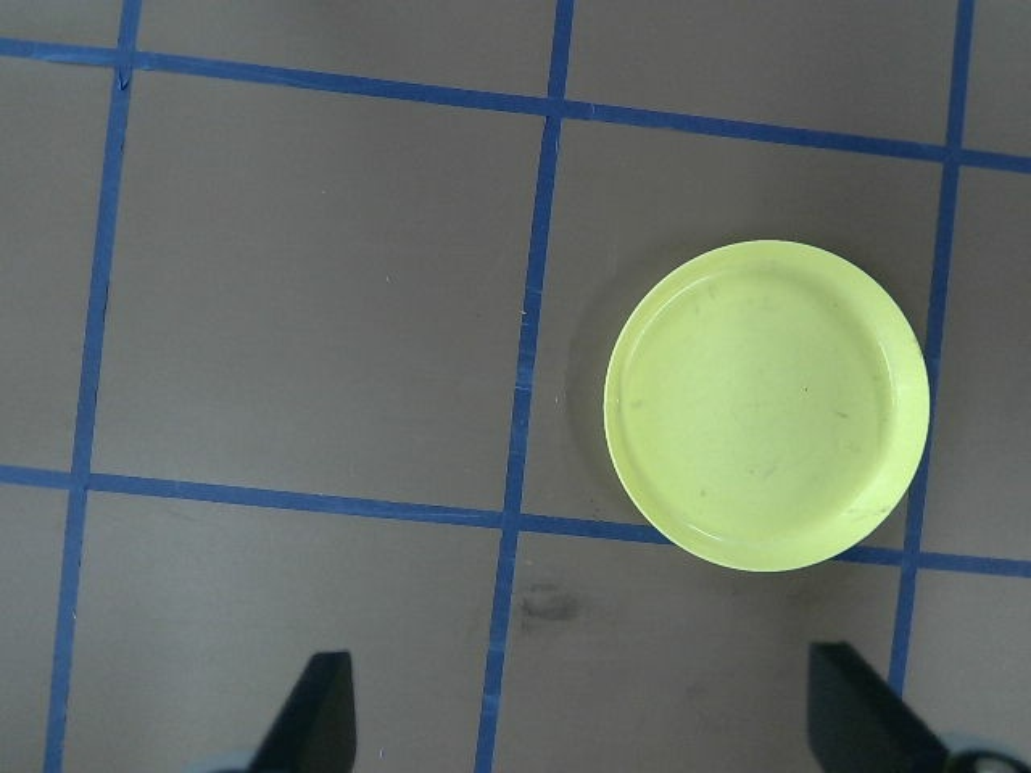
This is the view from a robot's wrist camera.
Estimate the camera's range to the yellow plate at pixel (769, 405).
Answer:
roughly 42.8 cm
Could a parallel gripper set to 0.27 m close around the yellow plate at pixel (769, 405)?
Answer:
yes
